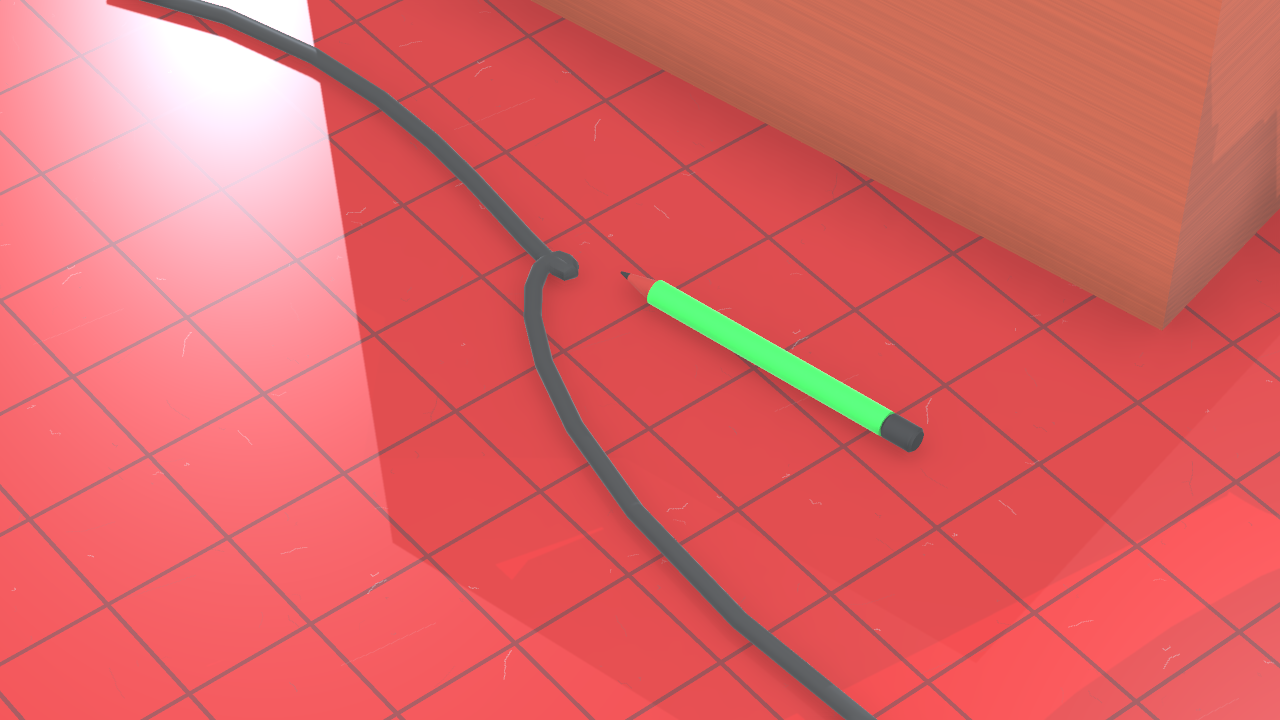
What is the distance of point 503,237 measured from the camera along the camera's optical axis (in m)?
1.227

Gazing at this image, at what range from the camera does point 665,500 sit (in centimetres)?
114.2

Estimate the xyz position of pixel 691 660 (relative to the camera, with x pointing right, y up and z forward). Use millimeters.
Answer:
(16, -94, 1095)

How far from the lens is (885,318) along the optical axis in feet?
3.947

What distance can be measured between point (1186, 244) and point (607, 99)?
226 mm

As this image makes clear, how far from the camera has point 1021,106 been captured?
118.2 centimetres

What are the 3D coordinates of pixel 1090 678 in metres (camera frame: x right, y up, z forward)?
(0.140, -0.099, 1.094)

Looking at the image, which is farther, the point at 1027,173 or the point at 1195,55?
the point at 1027,173

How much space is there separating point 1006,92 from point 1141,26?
7.0 centimetres

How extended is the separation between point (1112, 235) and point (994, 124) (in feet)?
0.180

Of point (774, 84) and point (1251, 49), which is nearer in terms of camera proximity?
point (1251, 49)

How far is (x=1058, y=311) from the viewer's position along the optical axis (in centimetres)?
120.7

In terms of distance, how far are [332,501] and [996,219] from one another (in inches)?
10.13

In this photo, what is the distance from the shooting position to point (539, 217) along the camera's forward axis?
1.234 m

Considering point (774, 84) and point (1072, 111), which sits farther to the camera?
point (774, 84)

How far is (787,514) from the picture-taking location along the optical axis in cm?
113.9

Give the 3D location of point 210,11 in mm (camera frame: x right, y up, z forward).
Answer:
(-159, 129, 1300)

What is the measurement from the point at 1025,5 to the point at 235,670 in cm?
33.6

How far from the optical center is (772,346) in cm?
118.0

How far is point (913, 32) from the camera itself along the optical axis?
1195mm

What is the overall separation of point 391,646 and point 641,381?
0.141 metres
